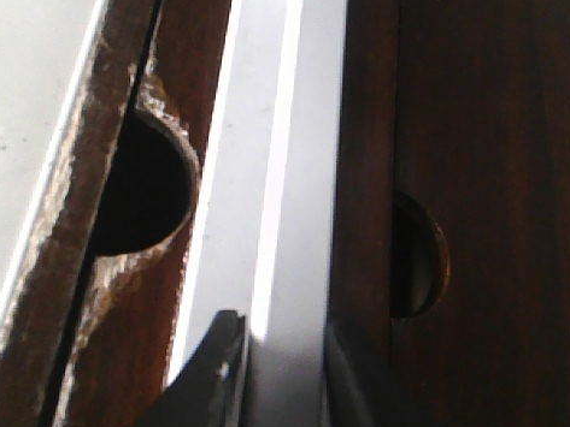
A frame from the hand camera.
Depth reading at the surface at (127, 124)?
6.1 inches.
Estimate the distance from the camera to the surface at (404, 99).
7.6 inches.
How distant is the surface at (342, 331) from the surface at (192, 10)?
4.3 inches.
I want to know how far the surface at (192, 10) is from the camera.
6.7 inches.
Depth of the surface at (342, 331) from the viewer?
4.1 inches.
